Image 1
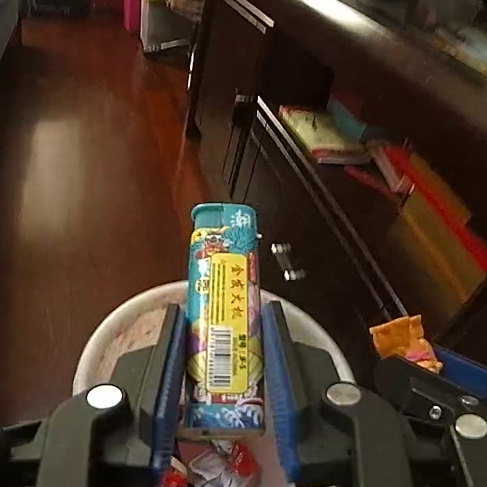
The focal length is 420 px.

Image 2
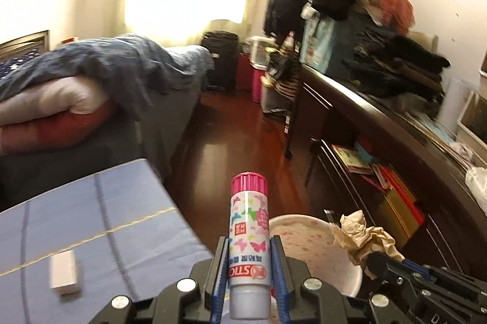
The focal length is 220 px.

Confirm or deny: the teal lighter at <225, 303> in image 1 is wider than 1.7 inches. Nope
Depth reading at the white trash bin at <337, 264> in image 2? 17.0 inches
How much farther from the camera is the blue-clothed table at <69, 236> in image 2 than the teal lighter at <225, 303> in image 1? 4.6 inches
